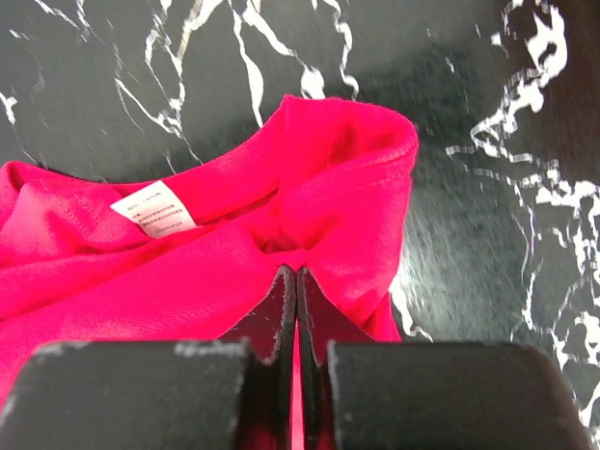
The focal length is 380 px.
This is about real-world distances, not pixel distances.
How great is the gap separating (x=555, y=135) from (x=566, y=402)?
17.9 centimetres

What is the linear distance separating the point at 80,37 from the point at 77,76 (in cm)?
1.9

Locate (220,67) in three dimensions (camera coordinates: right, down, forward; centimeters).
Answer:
(-3.9, -7.6, 18.3)

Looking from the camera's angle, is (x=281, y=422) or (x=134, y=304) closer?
(x=281, y=422)

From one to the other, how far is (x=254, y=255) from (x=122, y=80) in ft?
0.377

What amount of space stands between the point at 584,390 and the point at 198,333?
19.2 centimetres

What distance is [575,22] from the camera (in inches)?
6.49

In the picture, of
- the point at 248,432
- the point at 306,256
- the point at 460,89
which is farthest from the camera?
the point at 460,89

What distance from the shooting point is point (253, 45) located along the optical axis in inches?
7.07

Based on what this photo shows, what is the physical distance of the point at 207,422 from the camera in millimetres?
30

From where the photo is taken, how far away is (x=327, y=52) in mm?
177

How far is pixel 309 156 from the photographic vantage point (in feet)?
0.509

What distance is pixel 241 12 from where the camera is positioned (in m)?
0.178

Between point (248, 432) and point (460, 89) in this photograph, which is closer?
point (248, 432)

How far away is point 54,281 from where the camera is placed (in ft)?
0.581

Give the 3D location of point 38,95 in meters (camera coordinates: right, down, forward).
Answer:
(-0.135, -0.067, 0.194)

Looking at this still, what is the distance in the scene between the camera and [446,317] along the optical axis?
189 millimetres

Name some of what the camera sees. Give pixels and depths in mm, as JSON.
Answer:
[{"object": "cloth", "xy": [316, 204], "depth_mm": 147}, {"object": "white label", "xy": [152, 208], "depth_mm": 175}]
